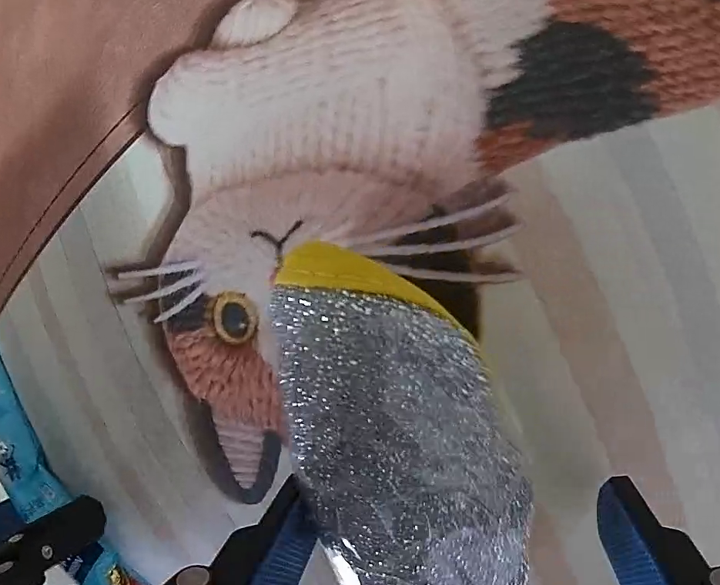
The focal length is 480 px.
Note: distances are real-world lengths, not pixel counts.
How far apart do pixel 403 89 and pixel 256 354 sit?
87 millimetres

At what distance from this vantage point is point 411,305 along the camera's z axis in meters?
0.104

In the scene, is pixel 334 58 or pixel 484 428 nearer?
pixel 484 428

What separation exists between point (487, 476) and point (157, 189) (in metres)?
0.133

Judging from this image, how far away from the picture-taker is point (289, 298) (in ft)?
0.353

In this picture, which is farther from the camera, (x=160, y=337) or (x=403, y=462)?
(x=160, y=337)

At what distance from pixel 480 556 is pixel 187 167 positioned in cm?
13.9

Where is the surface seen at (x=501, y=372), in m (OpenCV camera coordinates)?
(0.037, 0.021, 0.120)

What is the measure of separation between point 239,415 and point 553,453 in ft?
0.323

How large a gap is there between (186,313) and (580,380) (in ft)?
0.400

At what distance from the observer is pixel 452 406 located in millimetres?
102

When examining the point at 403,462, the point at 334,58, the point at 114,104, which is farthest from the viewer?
the point at 114,104

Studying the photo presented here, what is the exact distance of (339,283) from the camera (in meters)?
0.105

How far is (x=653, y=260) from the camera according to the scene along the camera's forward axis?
0.103m

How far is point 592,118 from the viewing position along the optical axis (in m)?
0.104

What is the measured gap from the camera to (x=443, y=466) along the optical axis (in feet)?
0.322

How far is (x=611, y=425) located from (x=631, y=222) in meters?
0.055

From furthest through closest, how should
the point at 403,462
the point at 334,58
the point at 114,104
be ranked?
the point at 114,104 > the point at 334,58 > the point at 403,462

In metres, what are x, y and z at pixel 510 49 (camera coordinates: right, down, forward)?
(0.035, -0.065, 0.108)

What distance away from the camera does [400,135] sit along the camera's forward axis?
12.0 cm

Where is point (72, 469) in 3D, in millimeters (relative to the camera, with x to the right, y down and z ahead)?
(-144, 77, 189)

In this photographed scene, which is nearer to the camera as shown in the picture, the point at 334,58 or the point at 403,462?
the point at 403,462

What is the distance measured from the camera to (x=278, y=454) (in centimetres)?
14.7
